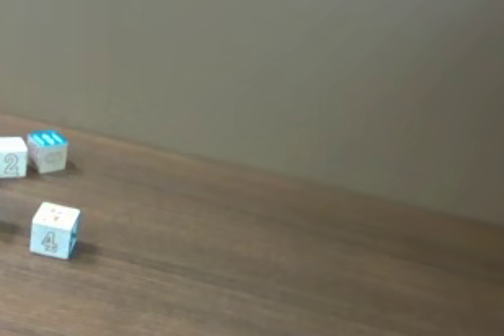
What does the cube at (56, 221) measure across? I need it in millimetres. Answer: To grasp the cube at (56, 221), the gripper must open about 34 millimetres.
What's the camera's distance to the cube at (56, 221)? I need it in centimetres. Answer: The cube at (56, 221) is at a depth of 39.8 centimetres.
